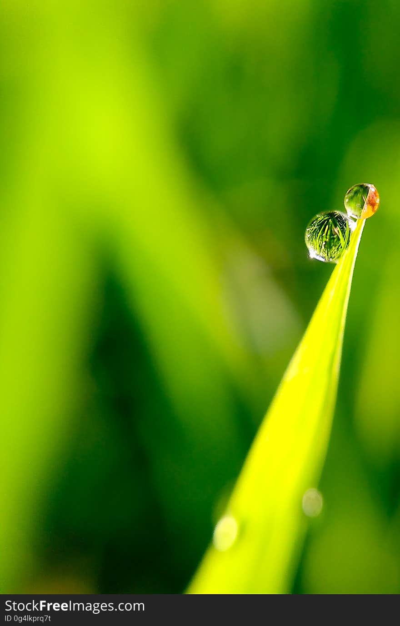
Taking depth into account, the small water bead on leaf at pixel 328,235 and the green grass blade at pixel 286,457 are 11 mm apart.
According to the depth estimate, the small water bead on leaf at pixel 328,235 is 33 mm from the camera.
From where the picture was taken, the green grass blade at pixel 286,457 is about 29 mm away.
